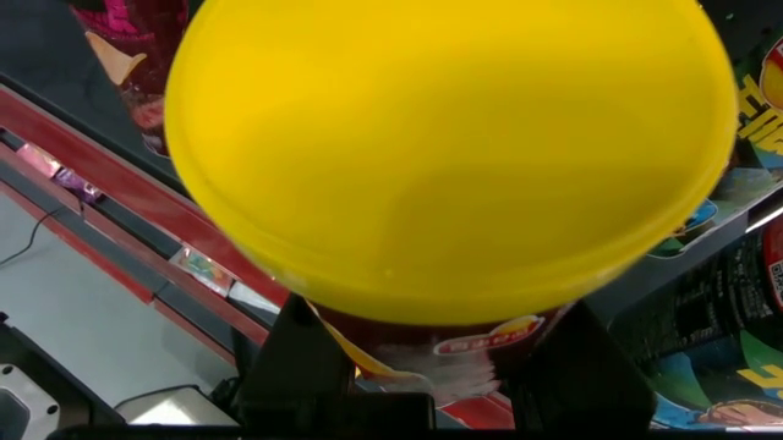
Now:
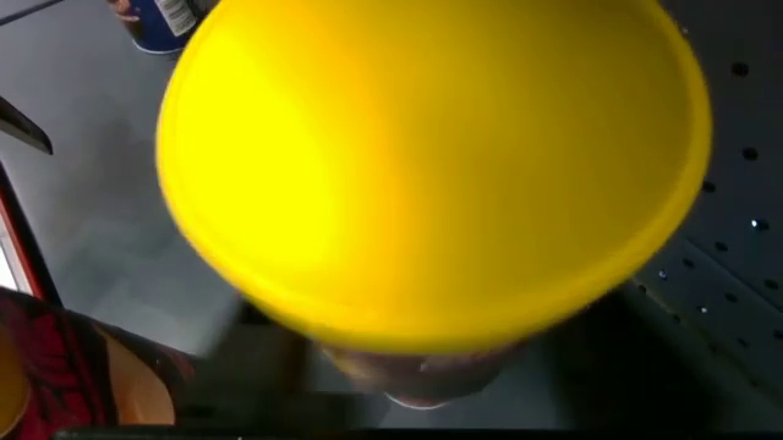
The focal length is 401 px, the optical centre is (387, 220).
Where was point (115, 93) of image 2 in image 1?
out of view
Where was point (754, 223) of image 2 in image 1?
out of view
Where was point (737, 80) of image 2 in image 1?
out of view
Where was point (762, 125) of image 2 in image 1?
out of view
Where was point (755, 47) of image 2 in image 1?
out of view
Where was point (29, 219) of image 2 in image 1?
out of view
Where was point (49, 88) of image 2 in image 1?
out of view
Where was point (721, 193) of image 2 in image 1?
out of view
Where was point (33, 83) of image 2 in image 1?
out of view
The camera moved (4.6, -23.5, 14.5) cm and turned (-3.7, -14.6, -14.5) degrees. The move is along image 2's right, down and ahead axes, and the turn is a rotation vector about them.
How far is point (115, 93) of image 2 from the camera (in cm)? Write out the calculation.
In image 1: out of view, so can't triangulate
Depth by eye ≈ 33.5 cm
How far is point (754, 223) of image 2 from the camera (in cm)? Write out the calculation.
In image 1: out of view, so can't triangulate
Depth by eye ≈ 17.5 cm
